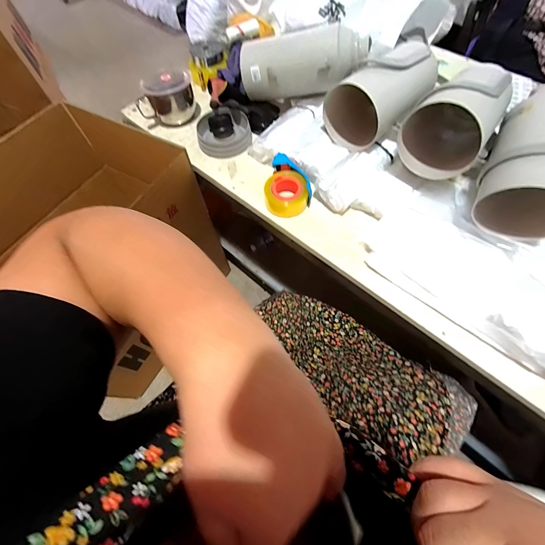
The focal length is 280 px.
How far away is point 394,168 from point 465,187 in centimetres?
16.8

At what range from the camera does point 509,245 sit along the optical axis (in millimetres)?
570

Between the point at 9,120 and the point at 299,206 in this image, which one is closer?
the point at 299,206

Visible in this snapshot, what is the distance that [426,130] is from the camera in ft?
2.280

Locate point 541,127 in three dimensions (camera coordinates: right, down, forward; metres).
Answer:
(0.507, -0.272, 0.522)

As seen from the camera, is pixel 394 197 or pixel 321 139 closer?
pixel 394 197

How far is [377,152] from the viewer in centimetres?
69.6

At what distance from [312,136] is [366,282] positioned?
1.319 feet

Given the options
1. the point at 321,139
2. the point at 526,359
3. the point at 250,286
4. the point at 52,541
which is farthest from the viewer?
the point at 250,286

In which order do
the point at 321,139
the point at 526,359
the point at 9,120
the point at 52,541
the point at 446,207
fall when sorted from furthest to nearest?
1. the point at 9,120
2. the point at 321,139
3. the point at 446,207
4. the point at 526,359
5. the point at 52,541

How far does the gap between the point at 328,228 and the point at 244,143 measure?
34.6 cm

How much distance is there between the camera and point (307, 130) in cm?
73.1

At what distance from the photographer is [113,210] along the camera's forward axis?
0.777 feet

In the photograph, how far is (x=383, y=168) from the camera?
0.697 m

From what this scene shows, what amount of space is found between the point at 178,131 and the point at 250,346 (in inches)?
35.14

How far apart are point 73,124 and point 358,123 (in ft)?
2.802

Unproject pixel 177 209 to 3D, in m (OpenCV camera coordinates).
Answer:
(-0.261, -0.174, 0.765)

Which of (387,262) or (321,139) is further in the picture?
(321,139)

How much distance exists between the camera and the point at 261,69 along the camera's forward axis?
0.761 metres

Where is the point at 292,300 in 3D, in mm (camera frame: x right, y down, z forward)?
(49, 70, 698)

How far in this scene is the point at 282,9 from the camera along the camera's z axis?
908 millimetres

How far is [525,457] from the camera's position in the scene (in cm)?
88.8

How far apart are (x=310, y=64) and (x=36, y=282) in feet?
2.610
